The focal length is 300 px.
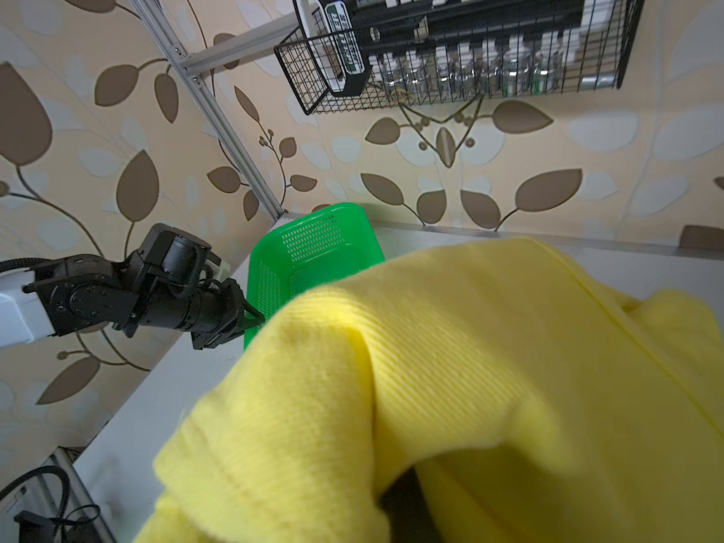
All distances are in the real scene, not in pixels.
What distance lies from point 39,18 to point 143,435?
0.740 meters

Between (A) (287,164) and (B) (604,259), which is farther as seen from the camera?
(A) (287,164)

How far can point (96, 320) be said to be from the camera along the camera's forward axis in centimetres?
33.0

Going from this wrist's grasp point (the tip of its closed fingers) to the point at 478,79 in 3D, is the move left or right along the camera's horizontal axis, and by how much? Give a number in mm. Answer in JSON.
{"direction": "right", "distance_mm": 121}

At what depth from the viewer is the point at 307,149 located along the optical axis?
0.736 metres

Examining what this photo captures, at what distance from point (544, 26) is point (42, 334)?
53.5 cm

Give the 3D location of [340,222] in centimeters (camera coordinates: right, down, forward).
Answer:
(-4.9, -10.8, 70.7)

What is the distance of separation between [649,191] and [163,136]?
0.961 metres

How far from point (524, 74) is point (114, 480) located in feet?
2.792

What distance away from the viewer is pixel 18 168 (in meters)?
0.548

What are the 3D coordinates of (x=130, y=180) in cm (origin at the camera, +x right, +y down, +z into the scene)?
(-52.2, -19.2, 68.3)

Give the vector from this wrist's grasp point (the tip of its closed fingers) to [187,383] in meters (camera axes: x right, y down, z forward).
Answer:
(-0.368, 0.172, 0.553)

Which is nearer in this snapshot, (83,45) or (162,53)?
(83,45)

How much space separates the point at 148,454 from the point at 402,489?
0.671 metres

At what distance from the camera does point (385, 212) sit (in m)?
0.764

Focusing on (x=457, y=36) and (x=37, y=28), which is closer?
(x=457, y=36)

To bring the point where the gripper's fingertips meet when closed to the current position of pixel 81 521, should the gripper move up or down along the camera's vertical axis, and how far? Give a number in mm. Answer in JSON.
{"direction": "down", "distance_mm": 335}

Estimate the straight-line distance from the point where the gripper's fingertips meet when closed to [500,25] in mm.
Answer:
329

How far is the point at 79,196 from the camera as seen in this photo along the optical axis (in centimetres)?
62.0

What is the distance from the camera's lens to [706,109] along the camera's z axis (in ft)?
1.185

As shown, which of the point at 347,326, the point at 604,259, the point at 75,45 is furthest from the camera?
the point at 75,45

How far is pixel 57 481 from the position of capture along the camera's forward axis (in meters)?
0.606

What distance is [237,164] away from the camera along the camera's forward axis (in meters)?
0.876

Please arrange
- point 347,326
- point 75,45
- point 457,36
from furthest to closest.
1. point 75,45
2. point 457,36
3. point 347,326

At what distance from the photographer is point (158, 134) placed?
0.711 metres

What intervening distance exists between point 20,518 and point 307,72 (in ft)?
2.155

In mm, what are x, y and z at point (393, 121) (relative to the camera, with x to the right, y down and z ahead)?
(60, -267, 570)
